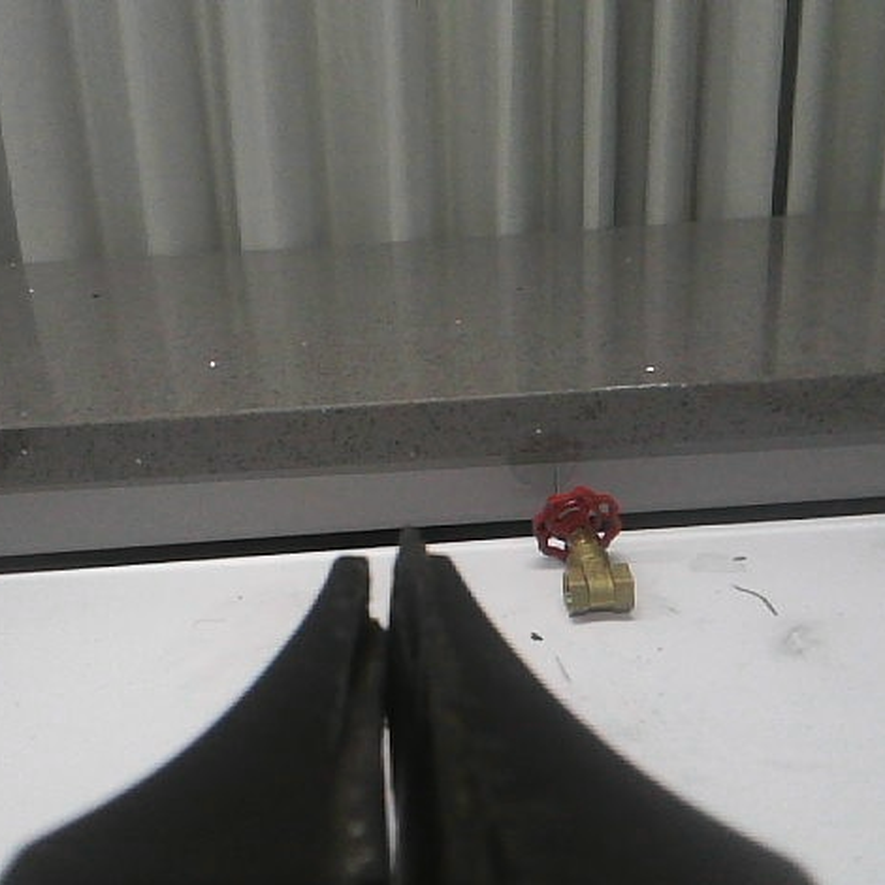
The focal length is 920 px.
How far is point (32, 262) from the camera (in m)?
1.17
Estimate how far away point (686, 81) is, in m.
1.15
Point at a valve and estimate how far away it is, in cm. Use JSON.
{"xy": [577, 522], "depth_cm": 53.4}
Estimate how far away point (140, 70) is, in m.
1.11
